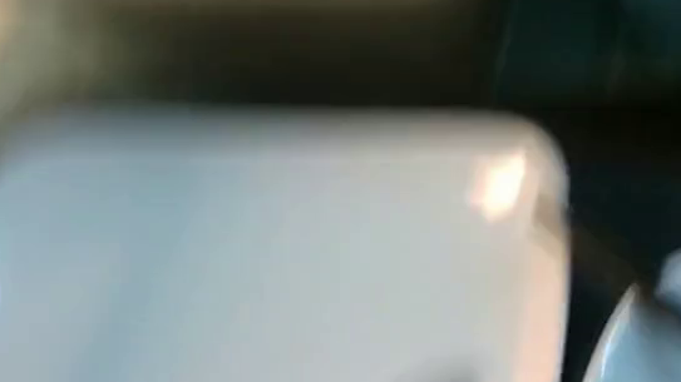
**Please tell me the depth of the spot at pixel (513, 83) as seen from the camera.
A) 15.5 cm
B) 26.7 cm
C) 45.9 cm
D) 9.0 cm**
C

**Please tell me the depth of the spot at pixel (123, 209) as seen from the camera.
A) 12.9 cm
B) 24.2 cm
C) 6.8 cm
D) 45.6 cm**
D

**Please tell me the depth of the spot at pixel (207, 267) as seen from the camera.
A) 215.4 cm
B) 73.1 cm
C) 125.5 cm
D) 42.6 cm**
D

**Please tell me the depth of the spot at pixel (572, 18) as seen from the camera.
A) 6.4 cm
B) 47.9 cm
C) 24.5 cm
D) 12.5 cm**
B

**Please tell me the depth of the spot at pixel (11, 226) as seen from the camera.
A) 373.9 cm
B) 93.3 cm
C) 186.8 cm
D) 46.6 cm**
D

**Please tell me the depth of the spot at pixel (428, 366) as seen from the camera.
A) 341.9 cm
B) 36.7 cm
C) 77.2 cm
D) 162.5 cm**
B

